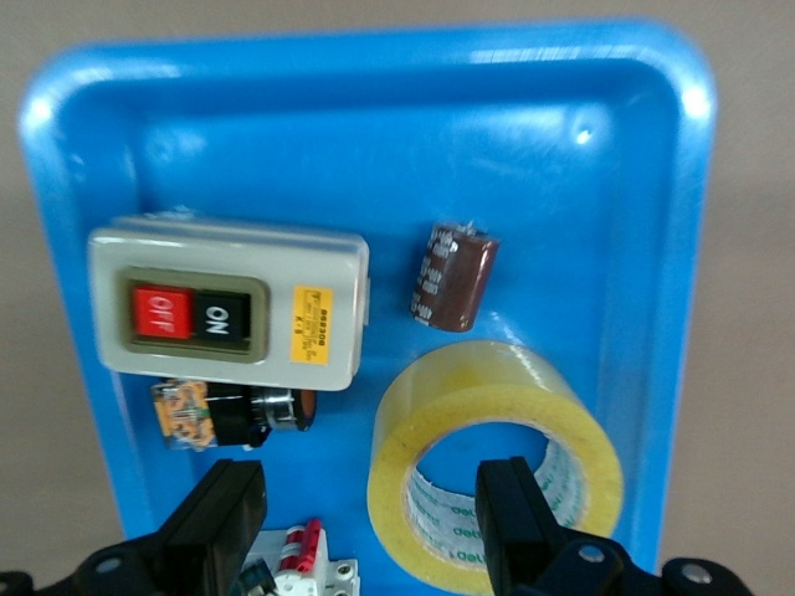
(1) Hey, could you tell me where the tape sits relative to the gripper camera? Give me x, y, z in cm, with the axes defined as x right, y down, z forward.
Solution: 3.2, 4.0, 19.6
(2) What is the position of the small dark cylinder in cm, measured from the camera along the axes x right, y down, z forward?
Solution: 2.2, -1.1, 20.4
